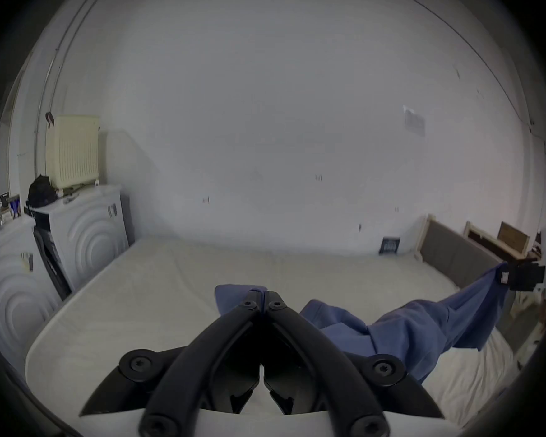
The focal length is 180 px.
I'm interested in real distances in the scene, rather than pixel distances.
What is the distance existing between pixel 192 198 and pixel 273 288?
69.8 cm

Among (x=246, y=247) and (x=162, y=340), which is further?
(x=246, y=247)

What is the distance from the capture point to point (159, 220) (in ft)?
3.400

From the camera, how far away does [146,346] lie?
33.9cm

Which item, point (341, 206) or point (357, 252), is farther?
point (357, 252)

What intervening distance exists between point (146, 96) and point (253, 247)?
4.045 feet

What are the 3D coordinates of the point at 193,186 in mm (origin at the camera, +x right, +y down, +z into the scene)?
(-472, -191, 967)

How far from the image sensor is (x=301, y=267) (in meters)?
0.880

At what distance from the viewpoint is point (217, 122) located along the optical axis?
0.854m

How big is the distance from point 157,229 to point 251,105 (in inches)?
39.50

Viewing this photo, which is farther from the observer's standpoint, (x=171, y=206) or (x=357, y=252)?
(x=357, y=252)

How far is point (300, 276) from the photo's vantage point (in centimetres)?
80.7

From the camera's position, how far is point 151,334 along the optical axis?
381 millimetres

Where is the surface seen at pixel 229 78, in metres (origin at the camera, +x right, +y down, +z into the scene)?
(-0.235, -0.785, 0.768)

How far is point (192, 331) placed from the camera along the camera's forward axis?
0.441m

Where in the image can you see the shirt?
(418, 330)

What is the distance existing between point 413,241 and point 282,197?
1.101 metres

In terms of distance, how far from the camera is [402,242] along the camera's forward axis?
3.622 ft
